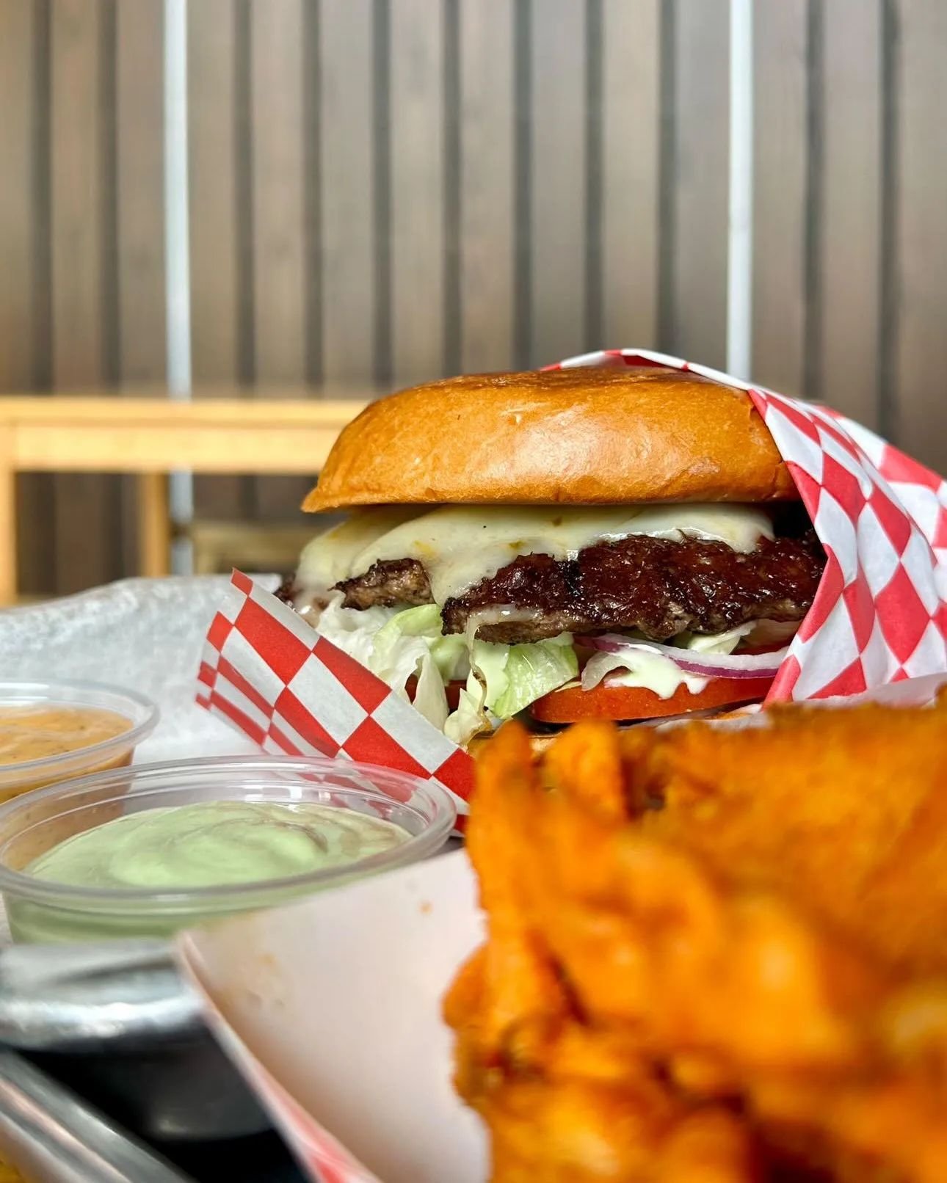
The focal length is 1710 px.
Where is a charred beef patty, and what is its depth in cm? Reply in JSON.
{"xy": [617, 589], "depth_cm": 36.2}
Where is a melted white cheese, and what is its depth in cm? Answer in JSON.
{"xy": [506, 539], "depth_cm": 37.7}
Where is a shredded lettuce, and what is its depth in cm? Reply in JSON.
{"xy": [446, 664], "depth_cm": 37.7}
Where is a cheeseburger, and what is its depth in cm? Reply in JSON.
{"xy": [559, 547], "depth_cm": 37.7}
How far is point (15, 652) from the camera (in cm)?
43.9
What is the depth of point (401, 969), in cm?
23.1
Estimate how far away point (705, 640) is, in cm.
37.2
